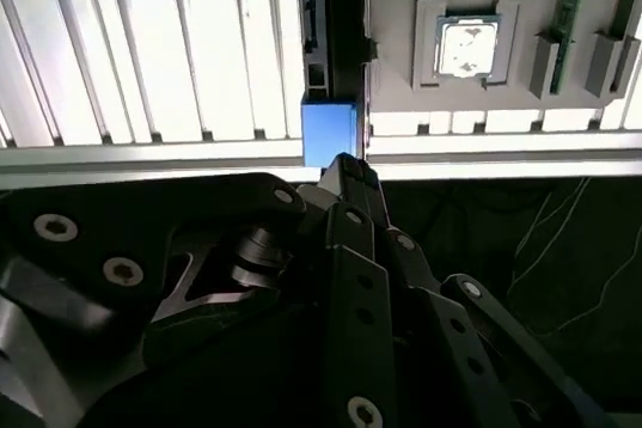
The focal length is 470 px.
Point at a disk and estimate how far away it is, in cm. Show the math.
Location: (328, 134)
Edges: (303, 134), (356, 134)
Span in pixels = 356 - 303 = 53 px
Real span ≈ 2.0 cm
Depth = focal length * real span / span in pixels = 470 * 2.0 / 53 = 17.7 cm
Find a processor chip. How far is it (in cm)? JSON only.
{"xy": [466, 48], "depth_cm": 29.2}
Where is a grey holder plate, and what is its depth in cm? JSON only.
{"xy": [405, 97], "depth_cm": 32.3}
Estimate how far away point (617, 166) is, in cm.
34.7
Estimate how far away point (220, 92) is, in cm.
33.7
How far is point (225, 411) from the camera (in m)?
0.065
